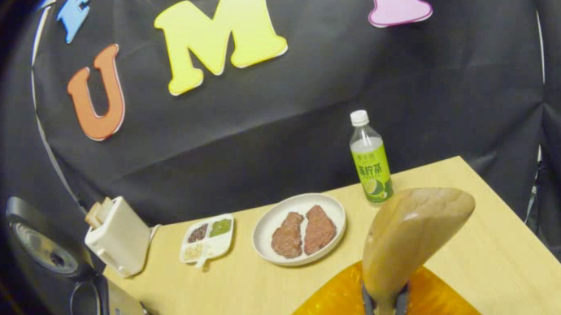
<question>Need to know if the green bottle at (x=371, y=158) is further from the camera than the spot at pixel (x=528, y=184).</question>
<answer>no</answer>
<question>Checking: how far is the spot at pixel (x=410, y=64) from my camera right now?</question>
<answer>It's 56.4 centimeters away.</answer>
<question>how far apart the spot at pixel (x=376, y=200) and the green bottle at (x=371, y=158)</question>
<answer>10.6 centimeters</answer>
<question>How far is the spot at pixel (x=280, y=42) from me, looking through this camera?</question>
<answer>Depth: 60.7 centimeters.</answer>
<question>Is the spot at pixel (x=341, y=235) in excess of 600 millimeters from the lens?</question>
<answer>no</answer>
